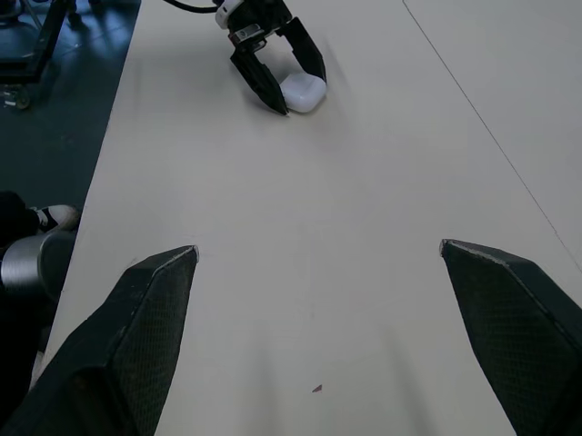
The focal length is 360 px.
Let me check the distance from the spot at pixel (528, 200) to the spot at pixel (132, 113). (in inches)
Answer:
Somewhere around 15.2 inches.
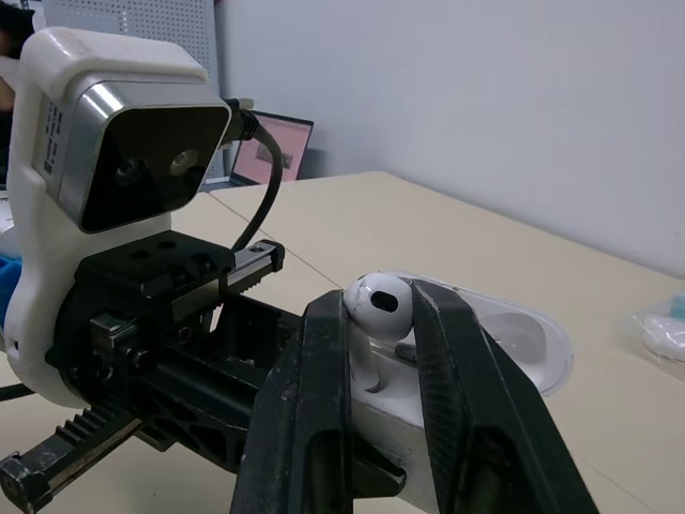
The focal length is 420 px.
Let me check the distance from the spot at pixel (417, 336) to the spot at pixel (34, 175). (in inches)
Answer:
Somewhere around 4.0 inches.
